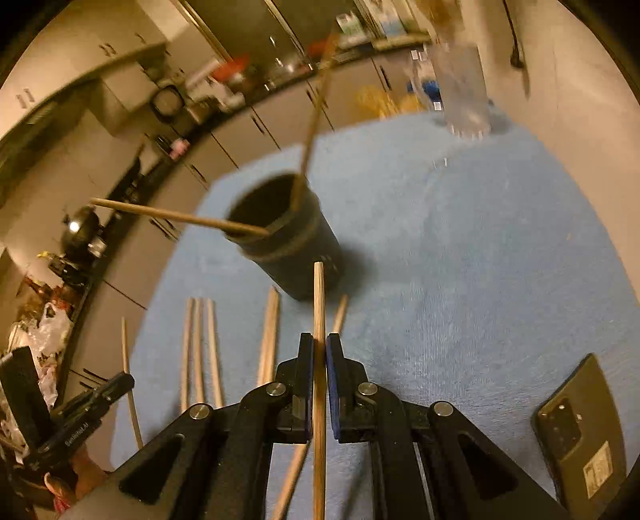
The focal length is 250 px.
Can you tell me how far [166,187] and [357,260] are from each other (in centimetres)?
120.8

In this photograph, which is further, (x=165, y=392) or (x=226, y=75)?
(x=226, y=75)

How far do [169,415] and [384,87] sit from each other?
1.494 metres

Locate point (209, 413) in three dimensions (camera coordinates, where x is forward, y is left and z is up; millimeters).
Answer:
(65, 34, -44)

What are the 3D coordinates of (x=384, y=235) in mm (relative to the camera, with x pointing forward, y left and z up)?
(249, -72, 43)

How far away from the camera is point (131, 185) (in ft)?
3.369

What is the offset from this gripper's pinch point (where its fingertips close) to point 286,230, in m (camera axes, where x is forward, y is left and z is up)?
(0.046, 0.022, 0.070)

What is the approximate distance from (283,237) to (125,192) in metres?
1.409

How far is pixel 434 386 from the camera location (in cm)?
15.1

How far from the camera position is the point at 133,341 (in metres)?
0.806

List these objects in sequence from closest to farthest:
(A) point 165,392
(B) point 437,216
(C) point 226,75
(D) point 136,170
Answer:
(B) point 437,216 → (A) point 165,392 → (D) point 136,170 → (C) point 226,75

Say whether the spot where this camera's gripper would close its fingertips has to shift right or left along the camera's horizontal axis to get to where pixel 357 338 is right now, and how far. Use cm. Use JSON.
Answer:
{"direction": "right", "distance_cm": 3.4}

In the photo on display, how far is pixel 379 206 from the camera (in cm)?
27.6

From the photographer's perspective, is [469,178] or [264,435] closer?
[264,435]

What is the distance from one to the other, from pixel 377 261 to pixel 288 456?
19.7 cm

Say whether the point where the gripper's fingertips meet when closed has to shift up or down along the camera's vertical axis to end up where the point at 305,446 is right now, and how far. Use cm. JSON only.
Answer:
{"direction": "down", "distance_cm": 9.8}

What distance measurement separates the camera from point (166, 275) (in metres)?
0.427

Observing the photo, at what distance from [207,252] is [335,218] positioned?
0.232 metres

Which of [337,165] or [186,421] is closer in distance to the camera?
[186,421]

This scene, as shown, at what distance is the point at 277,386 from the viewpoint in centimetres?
8.2

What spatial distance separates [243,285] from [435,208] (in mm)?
246

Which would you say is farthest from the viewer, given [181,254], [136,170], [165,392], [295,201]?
[136,170]

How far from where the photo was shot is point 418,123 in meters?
0.353

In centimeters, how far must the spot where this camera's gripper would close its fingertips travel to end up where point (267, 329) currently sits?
12.5

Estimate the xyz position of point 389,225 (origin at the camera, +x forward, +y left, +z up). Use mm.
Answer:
(253, -80, 55)

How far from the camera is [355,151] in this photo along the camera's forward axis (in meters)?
0.374

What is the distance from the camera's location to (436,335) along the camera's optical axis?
17.1cm
